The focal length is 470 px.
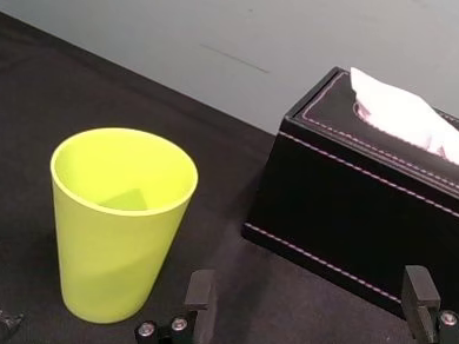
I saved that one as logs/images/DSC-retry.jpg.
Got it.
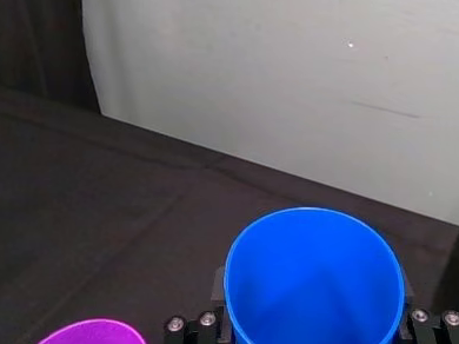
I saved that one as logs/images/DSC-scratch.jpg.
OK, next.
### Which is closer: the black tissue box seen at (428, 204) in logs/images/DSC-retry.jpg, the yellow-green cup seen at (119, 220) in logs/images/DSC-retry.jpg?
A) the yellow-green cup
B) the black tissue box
A

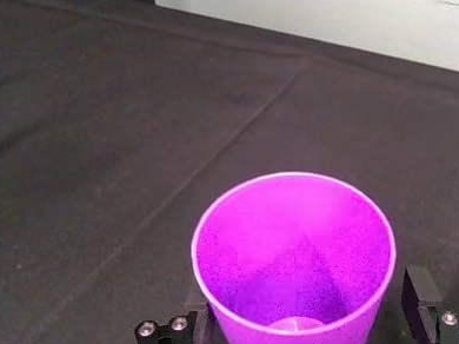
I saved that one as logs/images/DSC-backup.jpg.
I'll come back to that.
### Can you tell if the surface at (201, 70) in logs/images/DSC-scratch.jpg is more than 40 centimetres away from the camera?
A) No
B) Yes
B

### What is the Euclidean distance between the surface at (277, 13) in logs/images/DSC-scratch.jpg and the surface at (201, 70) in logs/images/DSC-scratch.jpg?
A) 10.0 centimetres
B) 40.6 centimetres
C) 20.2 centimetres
C

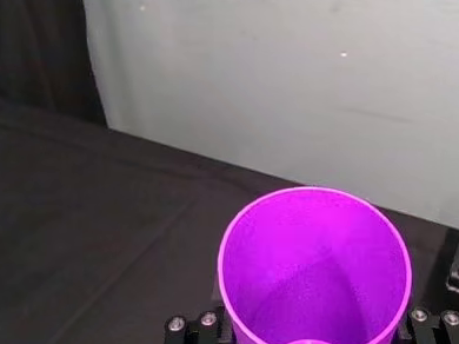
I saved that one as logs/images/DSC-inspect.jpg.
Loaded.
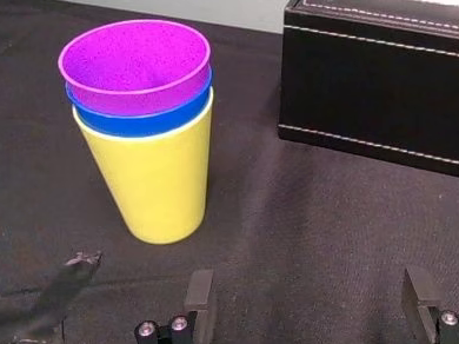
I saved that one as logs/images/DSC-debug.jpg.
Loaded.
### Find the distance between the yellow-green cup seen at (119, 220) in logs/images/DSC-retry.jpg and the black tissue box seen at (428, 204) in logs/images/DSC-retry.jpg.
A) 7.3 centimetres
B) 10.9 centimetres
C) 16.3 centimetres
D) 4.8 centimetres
C

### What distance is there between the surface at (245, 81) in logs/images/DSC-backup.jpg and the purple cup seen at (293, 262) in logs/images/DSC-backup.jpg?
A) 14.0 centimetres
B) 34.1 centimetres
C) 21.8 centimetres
C

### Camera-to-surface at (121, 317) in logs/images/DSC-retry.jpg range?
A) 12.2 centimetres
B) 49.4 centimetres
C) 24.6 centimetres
C

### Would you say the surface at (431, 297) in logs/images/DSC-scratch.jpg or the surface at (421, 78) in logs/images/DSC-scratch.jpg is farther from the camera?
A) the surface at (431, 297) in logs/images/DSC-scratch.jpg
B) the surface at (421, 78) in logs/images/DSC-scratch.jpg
B

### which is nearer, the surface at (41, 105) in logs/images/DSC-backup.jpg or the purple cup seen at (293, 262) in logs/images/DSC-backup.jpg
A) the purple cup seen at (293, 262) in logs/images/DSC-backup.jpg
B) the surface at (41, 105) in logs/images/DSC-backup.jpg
A

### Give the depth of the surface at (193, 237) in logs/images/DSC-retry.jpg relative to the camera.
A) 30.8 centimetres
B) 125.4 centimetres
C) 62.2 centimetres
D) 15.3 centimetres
A

